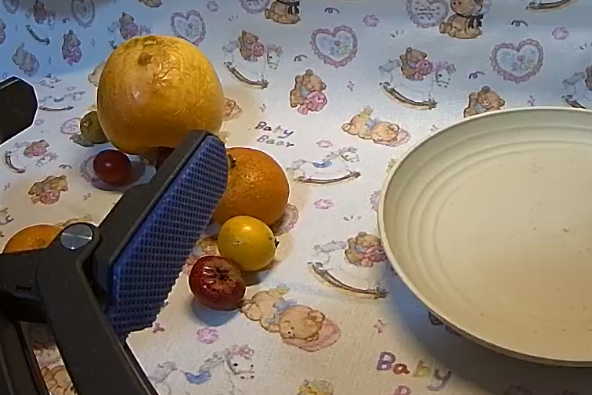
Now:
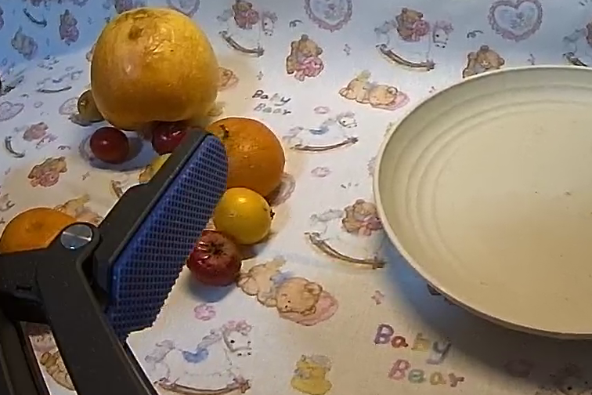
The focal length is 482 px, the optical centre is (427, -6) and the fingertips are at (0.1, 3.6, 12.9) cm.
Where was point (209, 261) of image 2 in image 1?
[214, 286]
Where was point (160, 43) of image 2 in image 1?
[168, 71]
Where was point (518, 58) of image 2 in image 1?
[518, 99]
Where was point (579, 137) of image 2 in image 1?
[577, 176]
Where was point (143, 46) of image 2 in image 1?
[152, 73]
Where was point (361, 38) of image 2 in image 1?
[365, 76]
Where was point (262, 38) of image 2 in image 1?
[267, 71]
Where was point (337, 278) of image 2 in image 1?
[339, 307]
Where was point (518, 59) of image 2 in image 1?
[518, 101]
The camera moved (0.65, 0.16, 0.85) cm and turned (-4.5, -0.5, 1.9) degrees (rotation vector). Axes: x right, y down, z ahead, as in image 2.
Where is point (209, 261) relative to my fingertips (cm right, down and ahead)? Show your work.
In image 1: (214, 286)
Lens distortion: large, but it mostly cancels out here
Without the rotation = (214, 286) rotated by (4.5, 0.5, -1.9) degrees = (237, 242)
Disparity in x = 237 - 209 = 28 px
Pixels from centre = 237 - 427 = -190 px
Depth = (focal length · move right - pixels from centre · move ahead) / disparity = (482 · 0.65 - (-190) · 0.85) / 28 = (313.3 - (-161.5)) / 28 = 474.8 / 28 = 17.0 cm
Right of the camera ≈ -9.5 cm
Down from the camera ≈ 11.6 cm
Offset = (right, down, depth) - fingertips = (-9.5, 11.6, 17.0) - (0.1, 3.6, 12.9) = (-9.6, 8.0, 4.1) cm
Between the fingers? no
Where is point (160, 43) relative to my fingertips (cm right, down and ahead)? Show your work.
In image 1: (168, 71)
Lens distortion: too large to triangulate
Depth by eye ≈ 24.5 cm
Right of the camera ≈ -15.4 cm
Down from the camera ≈ 2.8 cm
Offset = (right, down, depth) - fingertips = (-15.4, 2.8, 24.5) - (0.1, 3.6, 12.9) = (-15.5, -0.8, 11.6) cm
Between the fingers? no
